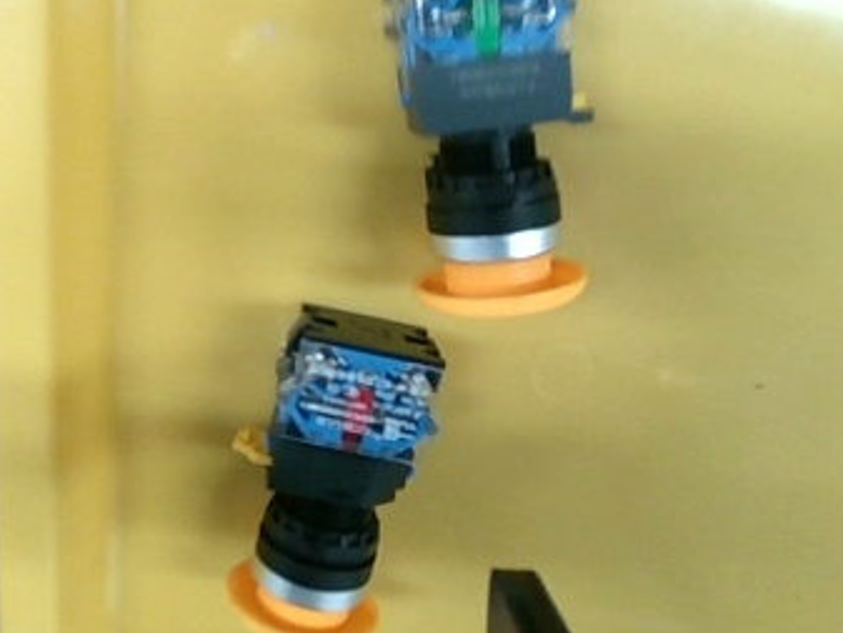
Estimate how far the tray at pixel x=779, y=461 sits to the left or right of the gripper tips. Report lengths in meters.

0.143 meters right

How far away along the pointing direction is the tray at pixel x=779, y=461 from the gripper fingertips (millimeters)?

89 millimeters

